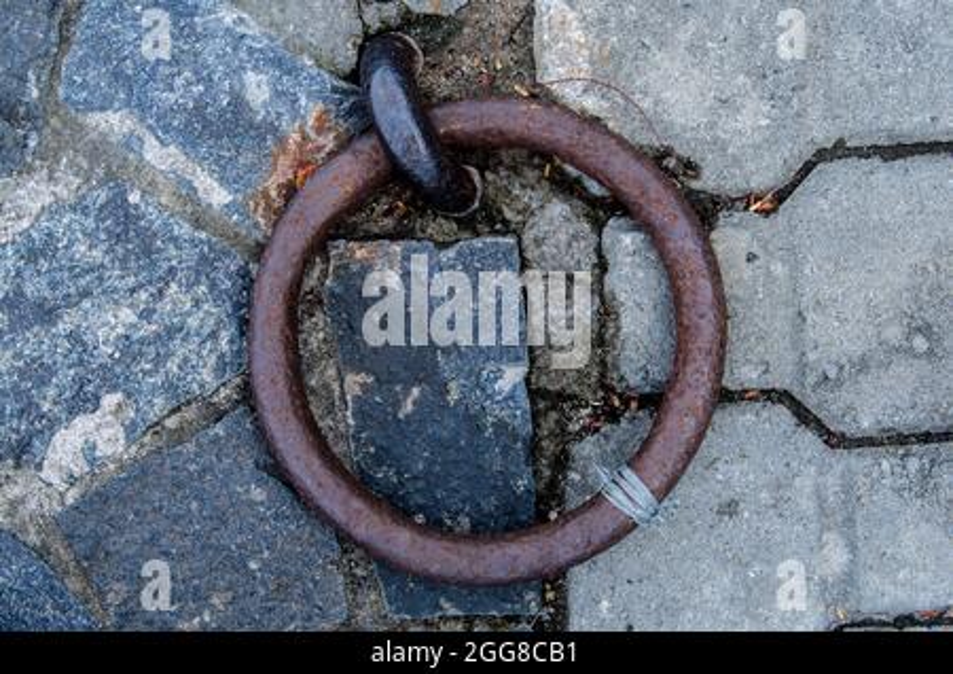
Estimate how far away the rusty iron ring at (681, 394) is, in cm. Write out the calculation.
Endpoints: (487, 98), (487, 584)
Real size: about 23.2 cm
Apparent size = 584 - 98 = 486 px
Focal length: about 1820 px
Distance = focal length * real size / apparent size = 1820 * 23.2 / 486 = 86.9 cm
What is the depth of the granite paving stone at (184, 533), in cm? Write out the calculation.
Endpoints: (220, 421), (335, 626)
Real size: about 12.0 cm
Apparent size = sqrt((335 - 220)^2 + (626 - 421)^2) = 235 px
Distance = focal length * real size / apparent size = 1820 * 12.0 / 235 = 92.9 cm
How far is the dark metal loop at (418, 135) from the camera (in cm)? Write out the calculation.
Endpoints: (372, 37), (458, 217)
Real size: about 9.3 cm
Apparent size = sqrt((458 - 372)^2 + (217 - 37)^2) = 199 px
Distance = focal length * real size / apparent size = 1820 * 9.3 / 199 = 85.1 cm
